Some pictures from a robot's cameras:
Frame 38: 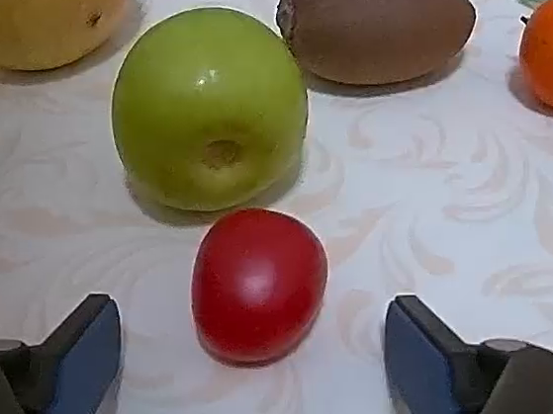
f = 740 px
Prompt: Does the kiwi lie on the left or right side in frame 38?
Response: right

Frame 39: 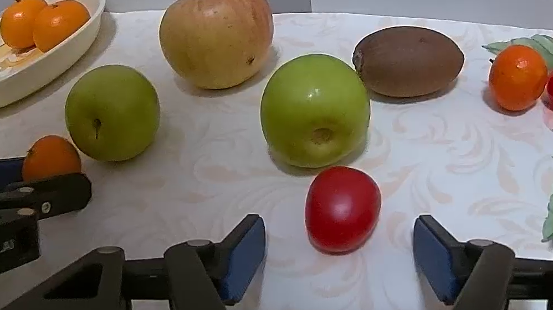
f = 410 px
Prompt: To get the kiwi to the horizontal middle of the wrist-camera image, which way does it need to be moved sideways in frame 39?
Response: left

